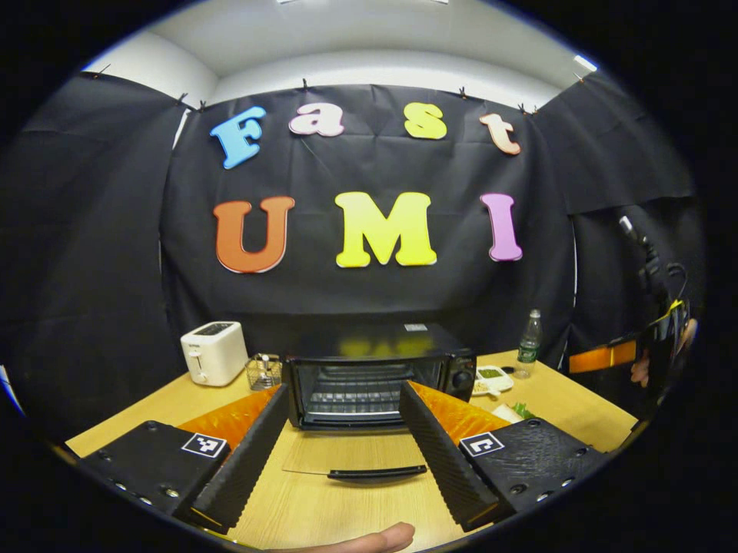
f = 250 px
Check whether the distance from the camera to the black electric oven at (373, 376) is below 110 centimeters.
Yes
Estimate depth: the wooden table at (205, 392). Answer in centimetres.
The wooden table at (205, 392) sits about 44.2 centimeters away.
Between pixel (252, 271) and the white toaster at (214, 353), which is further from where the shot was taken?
Farther: pixel (252, 271)
